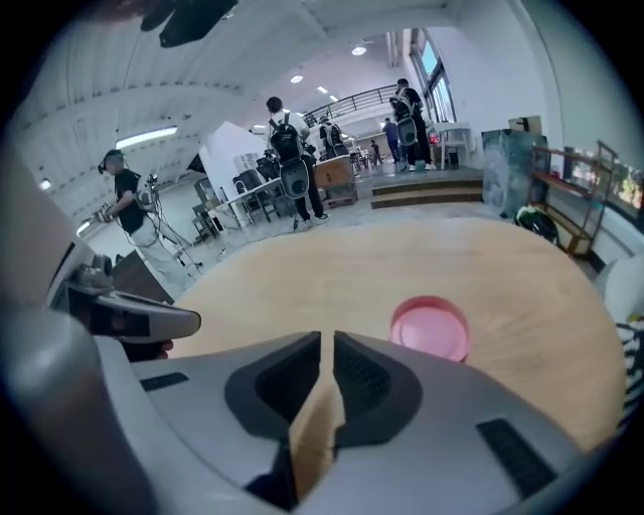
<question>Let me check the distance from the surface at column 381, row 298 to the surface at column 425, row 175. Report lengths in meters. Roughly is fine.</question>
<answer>2.6 m.</answer>
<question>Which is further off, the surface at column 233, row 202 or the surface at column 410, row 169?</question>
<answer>The surface at column 233, row 202.</answer>
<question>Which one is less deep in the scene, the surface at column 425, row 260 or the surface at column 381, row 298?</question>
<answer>The surface at column 381, row 298.</answer>
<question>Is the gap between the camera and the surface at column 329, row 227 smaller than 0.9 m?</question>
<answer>No.</answer>
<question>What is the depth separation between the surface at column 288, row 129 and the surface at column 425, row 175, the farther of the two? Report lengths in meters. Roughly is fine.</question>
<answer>0.6 m.</answer>
